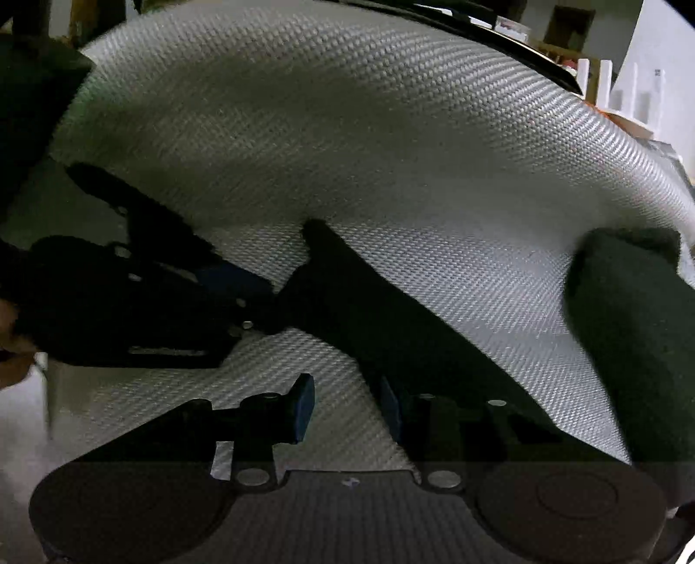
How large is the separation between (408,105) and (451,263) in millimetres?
111

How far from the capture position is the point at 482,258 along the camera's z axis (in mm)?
216

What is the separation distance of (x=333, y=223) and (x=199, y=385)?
129mm

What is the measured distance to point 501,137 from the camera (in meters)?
0.154

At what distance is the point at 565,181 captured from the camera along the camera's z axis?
0.548ft

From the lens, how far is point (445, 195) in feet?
0.619

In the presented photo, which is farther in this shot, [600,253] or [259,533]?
[600,253]

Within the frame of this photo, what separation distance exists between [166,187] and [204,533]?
19.9 cm

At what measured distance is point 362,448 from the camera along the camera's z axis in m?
0.156

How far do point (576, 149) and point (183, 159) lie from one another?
24.4 cm

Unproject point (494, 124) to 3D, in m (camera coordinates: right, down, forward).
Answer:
(0.085, -0.106, 0.149)

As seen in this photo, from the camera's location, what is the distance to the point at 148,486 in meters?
0.048

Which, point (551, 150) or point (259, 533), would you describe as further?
point (551, 150)

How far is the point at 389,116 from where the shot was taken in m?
0.152

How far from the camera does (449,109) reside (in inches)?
5.75

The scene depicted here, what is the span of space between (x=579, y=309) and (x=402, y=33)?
0.714 feet

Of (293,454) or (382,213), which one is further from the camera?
(382,213)

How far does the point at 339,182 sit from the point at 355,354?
0.101 meters

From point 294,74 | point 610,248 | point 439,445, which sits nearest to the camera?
point 439,445

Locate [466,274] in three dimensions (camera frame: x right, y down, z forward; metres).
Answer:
(0.084, -0.025, 0.215)

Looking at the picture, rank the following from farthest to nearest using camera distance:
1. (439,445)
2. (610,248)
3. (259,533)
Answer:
(610,248) > (439,445) > (259,533)

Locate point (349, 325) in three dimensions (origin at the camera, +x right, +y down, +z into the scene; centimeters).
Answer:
(0.2, 0.8, 18.2)

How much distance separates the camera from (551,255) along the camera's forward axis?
21.5 cm
